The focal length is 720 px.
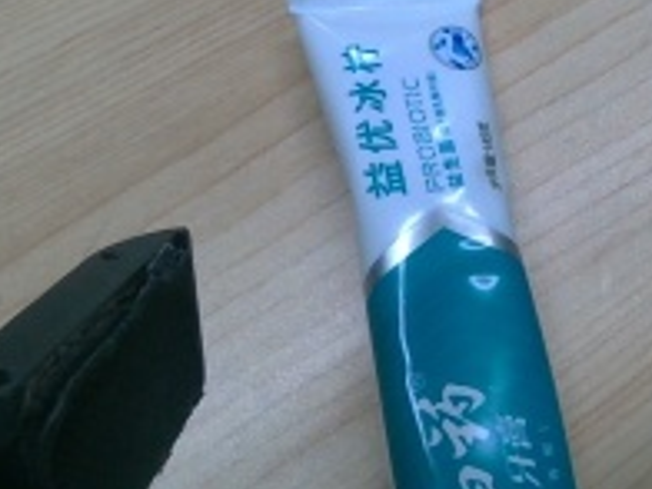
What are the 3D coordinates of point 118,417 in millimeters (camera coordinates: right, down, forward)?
(-21, 18, 79)

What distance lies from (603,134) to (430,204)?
50 mm

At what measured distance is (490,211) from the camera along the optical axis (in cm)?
14.4

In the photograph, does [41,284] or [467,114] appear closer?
[467,114]

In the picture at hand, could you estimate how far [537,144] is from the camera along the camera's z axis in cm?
16.4

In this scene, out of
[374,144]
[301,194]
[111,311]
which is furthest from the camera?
[301,194]

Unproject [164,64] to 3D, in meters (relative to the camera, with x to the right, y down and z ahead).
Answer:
(-0.039, -0.045, 0.186)

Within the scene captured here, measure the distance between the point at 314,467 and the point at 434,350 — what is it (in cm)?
4.1

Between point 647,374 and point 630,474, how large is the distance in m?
0.021

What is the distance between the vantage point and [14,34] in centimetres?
19.6

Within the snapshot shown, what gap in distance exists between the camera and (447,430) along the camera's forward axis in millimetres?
130

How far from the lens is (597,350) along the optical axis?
15.0 cm

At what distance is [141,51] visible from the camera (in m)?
0.188

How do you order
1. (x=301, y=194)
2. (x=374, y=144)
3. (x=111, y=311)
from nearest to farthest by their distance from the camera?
(x=111, y=311) < (x=374, y=144) < (x=301, y=194)

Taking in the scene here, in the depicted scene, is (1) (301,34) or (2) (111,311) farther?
(1) (301,34)

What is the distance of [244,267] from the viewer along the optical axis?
0.170 m

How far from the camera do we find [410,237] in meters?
0.142

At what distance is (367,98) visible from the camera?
0.154 metres

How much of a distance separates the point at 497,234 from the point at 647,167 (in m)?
0.045

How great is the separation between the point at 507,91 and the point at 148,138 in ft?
0.287

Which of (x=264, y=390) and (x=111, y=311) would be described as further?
(x=264, y=390)

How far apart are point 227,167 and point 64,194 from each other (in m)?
0.040

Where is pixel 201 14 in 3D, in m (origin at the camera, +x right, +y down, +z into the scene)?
(-0.031, -0.059, 0.188)
